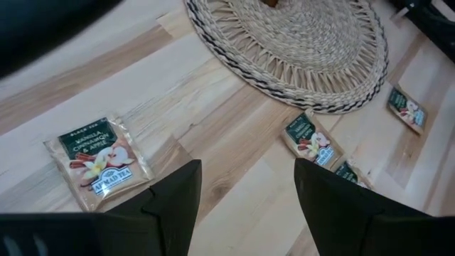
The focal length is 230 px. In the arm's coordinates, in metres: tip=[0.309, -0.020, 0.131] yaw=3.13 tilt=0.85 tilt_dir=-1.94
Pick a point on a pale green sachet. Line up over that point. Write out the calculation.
Pale green sachet: pixel (96, 163)
Spot straight below the gripper: (188, 203)
Offset right in the picture ≈ -0.087 m
Offset up in the picture ≈ 0.030 m
Picture right, in the arm's axes = (cos(yaw), sin(yaw)) = (cos(3.13), sin(3.13)) = (-1.000, 0.012)
Picture up, in the arm's axes = (-sin(yaw), cos(yaw)) = (-0.012, -1.000)
Move = offset right × picture right + offset up × picture up = -0.087 × (-1.000, 0.012) + 0.030 × (-0.012, -1.000) = (0.087, -0.031) m
Goal = tip + move = (0.309, -0.020) + (0.087, -0.031) = (0.396, -0.051) m
Distance to move = √(0.087² + (-0.031)²) = 0.092 m
Lined up already (within 0.02 m)? 0.092 ≥ 0.02, so no
